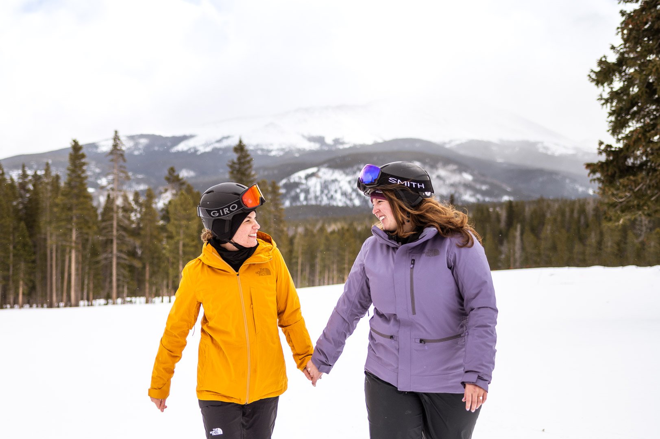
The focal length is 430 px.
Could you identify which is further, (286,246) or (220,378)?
(286,246)

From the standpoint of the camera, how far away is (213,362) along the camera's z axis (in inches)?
108

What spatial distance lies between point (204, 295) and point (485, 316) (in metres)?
1.74

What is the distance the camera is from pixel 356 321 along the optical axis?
3.05 meters

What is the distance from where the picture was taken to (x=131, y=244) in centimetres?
3578

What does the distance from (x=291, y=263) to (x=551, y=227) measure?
47497mm

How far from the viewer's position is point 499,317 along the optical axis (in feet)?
41.1

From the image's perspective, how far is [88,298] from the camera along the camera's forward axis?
143 feet

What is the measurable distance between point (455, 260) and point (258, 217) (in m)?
31.1

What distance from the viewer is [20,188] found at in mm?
39125

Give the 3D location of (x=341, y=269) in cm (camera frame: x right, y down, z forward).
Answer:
(177, 775, 6612)

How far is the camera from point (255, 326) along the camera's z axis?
280 cm

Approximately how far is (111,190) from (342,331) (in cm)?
2862

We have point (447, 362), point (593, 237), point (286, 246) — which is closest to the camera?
point (447, 362)

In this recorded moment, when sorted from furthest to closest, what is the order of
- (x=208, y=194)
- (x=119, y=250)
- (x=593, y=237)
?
(x=593, y=237) > (x=119, y=250) > (x=208, y=194)

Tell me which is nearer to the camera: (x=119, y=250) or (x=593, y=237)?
(x=119, y=250)

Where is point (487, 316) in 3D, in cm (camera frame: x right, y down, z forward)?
(88, 54, 237)

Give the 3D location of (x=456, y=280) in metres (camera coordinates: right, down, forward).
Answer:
(0.74, 0.36, 2.50)

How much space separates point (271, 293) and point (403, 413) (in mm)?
1127

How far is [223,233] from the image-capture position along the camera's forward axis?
2.88m

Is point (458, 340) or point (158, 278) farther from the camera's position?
point (158, 278)

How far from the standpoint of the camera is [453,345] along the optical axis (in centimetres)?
250

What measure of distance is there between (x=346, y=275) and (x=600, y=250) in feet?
130
